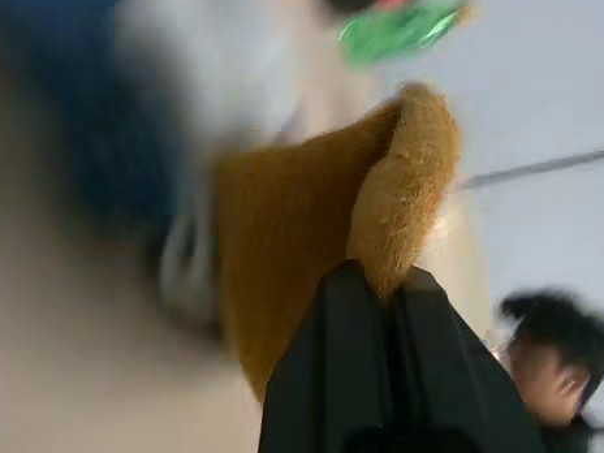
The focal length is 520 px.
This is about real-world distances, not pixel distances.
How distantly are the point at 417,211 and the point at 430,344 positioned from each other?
23 mm

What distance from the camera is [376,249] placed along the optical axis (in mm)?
80

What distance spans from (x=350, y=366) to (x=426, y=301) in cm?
1.6

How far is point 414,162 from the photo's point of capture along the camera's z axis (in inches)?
3.36

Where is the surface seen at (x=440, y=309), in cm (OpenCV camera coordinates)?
(2.0, 1.2, 7.2)

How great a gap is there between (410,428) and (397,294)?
0.022 metres

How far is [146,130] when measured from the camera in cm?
13.9

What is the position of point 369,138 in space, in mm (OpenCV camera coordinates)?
(14, -18, 105)

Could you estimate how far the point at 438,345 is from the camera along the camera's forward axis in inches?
2.60

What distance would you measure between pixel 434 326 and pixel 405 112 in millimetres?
45

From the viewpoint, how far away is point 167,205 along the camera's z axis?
5.64 inches

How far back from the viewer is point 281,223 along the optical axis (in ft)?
0.390

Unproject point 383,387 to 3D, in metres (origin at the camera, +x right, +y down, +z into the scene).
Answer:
(0.010, 0.020, 0.063)

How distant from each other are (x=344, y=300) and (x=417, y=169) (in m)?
0.026

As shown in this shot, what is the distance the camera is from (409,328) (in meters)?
0.069

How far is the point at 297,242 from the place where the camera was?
11.7 cm

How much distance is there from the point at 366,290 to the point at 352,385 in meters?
0.017

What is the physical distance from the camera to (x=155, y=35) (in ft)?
0.493
